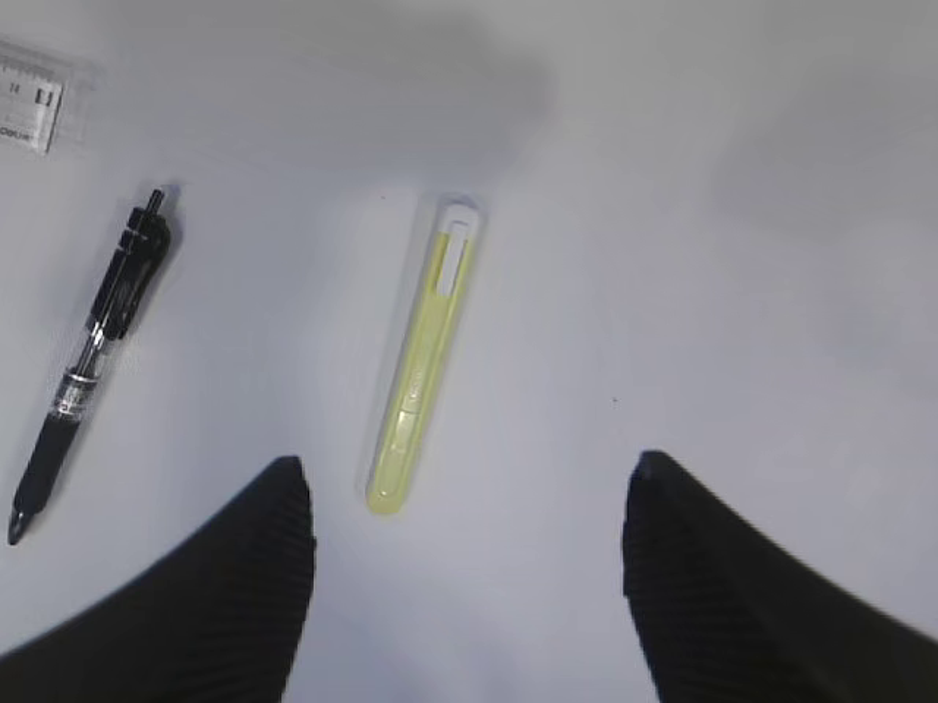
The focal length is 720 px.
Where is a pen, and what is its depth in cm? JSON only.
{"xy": [95, 359], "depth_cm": 26.9}
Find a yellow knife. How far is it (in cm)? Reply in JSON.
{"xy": [422, 374], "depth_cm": 28.3}
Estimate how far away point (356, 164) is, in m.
0.276
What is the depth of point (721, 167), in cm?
28.8
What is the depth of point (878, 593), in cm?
32.2
